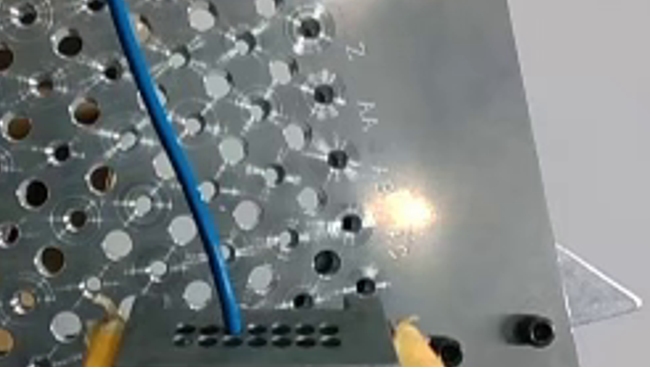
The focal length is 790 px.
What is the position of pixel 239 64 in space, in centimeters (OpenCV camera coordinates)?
(-2.5, -3.5, 23.7)

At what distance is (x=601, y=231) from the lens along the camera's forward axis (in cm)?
27.8

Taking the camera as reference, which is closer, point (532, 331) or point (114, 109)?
point (114, 109)

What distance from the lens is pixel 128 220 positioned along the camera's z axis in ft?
0.750

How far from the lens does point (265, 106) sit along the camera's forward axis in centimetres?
23.8

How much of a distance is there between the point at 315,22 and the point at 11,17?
88 millimetres

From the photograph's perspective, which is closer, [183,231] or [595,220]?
[183,231]

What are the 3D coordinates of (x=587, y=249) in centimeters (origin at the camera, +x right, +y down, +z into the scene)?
(8.7, 2.3, 27.7)

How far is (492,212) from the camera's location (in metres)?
0.253

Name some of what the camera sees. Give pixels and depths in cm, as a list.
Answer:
- grey connector [257, 349]: 10.8 cm

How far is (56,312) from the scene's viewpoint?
22.4cm

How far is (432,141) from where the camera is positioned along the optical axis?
249mm

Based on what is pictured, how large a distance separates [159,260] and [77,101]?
52mm

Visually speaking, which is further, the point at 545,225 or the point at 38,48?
the point at 545,225

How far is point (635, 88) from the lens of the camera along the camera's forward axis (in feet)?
0.919

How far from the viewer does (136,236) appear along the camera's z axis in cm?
22.9

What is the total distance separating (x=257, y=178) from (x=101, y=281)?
0.181 feet

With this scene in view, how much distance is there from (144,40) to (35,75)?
3.3 centimetres
